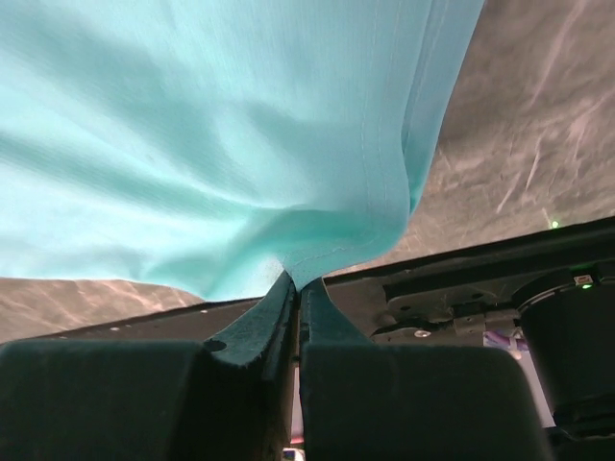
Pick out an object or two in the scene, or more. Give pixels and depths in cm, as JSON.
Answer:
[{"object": "cloth", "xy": [212, 134], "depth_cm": 13.3}]

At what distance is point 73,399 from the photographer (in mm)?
31

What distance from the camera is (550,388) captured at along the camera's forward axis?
0.178 meters

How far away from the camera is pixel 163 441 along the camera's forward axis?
0.029m

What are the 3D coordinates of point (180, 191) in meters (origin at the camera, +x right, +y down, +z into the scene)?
(-0.055, -0.015, 0.154)

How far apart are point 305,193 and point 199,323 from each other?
15.5 cm

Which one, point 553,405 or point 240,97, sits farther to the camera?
point 553,405

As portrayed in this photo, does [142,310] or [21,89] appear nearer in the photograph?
[21,89]

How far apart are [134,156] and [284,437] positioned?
113mm

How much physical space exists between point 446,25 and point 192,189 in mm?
107

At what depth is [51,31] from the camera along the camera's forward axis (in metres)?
0.108

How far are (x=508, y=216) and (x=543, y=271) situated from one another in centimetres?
4.2

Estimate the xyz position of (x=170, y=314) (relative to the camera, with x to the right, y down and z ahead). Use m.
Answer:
(-0.097, 0.058, 0.253)

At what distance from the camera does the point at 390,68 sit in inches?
4.52

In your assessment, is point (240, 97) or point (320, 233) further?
point (320, 233)

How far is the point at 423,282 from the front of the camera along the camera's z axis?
0.696 feet

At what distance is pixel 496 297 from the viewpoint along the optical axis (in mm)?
217

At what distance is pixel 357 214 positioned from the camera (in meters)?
0.157
